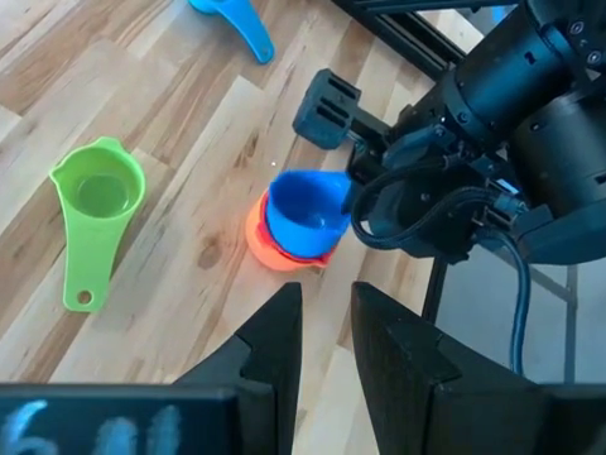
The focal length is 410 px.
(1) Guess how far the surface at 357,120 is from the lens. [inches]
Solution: About 11.0 inches
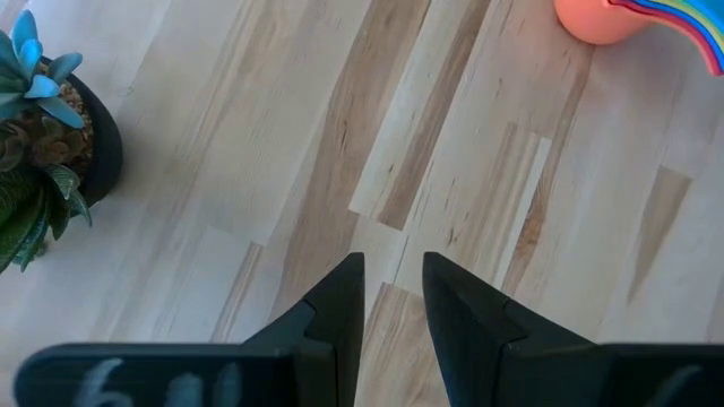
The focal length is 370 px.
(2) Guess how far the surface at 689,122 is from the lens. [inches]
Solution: About 12.1 inches
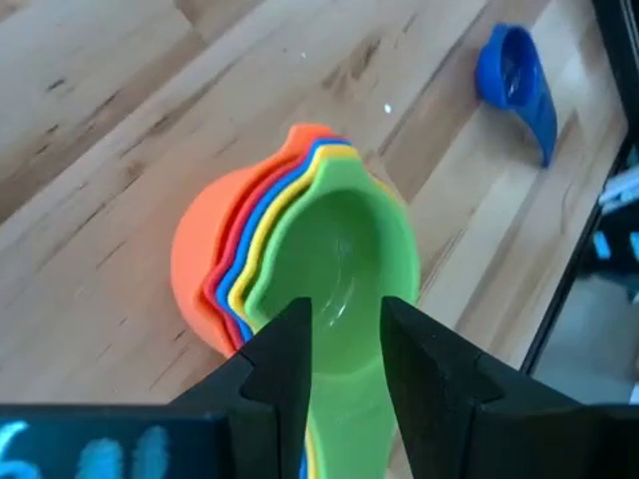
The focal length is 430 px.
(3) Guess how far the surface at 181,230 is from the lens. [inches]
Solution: About 6.6 inches
